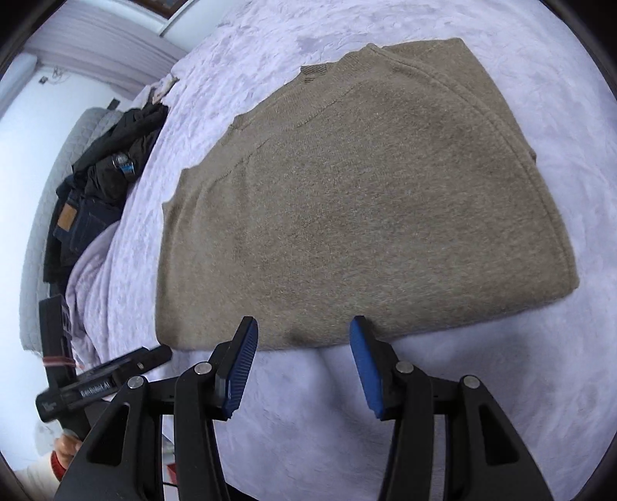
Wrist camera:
Input: Give me the range from the camera to the sweater @ (358,200). In centimetres, please.
Output: 15.6 cm
Input: Give me the range from the camera to point (219,149). In centimetres, please.
Output: 30.1 cm
Input: Which of point (356,86) and point (471,382) is the camera farther from?
Output: point (356,86)
Input: Which one is closer to the lens, point (486,221) or point (274,437), in this image?
Output: point (486,221)
Input: How far is point (386,424) from where the picture was taken (centimetres)?
Output: 11.8 cm
Input: Using depth, how far is point (280,290) from the sweater @ (358,200) (centimetres)?
Output: 8.5 cm
